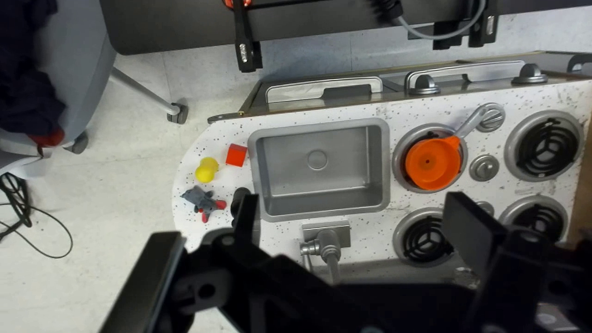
Operator: What's the camera's distance to the small orange block at (237, 155) in cm? Use a full sentence.
Robot: The camera is separated from the small orange block at (237, 155) by 57.7 cm.
Operator: How much does the grey sink at (319, 128) measure along its longest side in cm? Use a full sentence.
Robot: The real-world length of the grey sink at (319, 128) comes to approximately 25.3 cm.
Operator: For my lab report, what is the width of the grey sink at (319, 128) in cm? Use a full sentence.
Robot: The width across the grey sink at (319, 128) works out to 17.8 cm.
Operator: Range to the round orange pot at (432, 164) in cm? Use a full sentence.
Robot: The round orange pot at (432, 164) appears at a camera distance of 59.2 cm.
Operator: Give the depth of the grey sink at (319, 128) relative to the camera. (Unit: cm) Use a full sentence.
Robot: The distance from the camera to the grey sink at (319, 128) comes out to 60.5 cm.
Operator: Estimate the true distance between the yellow toy at (206, 169) and the stove knob at (495, 120). (Unit: cm) Use a full sentence.
Robot: The yellow toy at (206, 169) and the stove knob at (495, 120) sit about 51.1 cm from each other.
